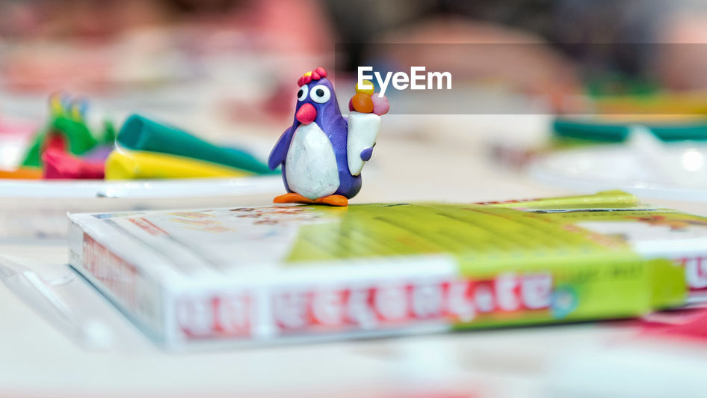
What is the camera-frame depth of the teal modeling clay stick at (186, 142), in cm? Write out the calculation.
Edge pixels: (115, 139), (278, 171)
True size parallel to the image plane ~ 7.7 cm
Size in pixels = sqrt((278 - 115)**2 + (171 - 139)**2) = 166 px
Focal length ~ 2590 px
Distance = focal length * true size / size in pixels = 2590 * 7.7 / 166 = 120.1 cm
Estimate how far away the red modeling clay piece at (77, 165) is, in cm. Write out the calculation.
Edge pixels: (42, 163), (105, 163)
True size parallel to the image plane ~ 2.9 cm
Size in pixels = 105 - 42 = 63 px
Distance = focal length * true size / size in pixels = 2590 * 2.9 / 63 = 119.2 cm
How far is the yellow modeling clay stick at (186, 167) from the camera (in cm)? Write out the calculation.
Edge pixels: (105, 172), (250, 173)
True size parallel to the image plane ~ 6.6 cm
Size in pixels = sqrt((250 - 105)**2 + (173 - 172)**2) = 145 px
Distance = focal length * true size / size in pixels = 2590 * 6.6 / 145 = 117.9 cm
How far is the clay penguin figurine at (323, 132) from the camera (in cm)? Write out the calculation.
Edge pixels: (323, 68), (276, 202)
True size parallel to the image plane ~ 6.0 cm
Size in pixels = sqrt((323 - 276)**2 + (202 - 68)**2) = 142 px
Distance = focal length * true size / size in pixels = 2590 * 6.0 / 142 = 109.4 cm
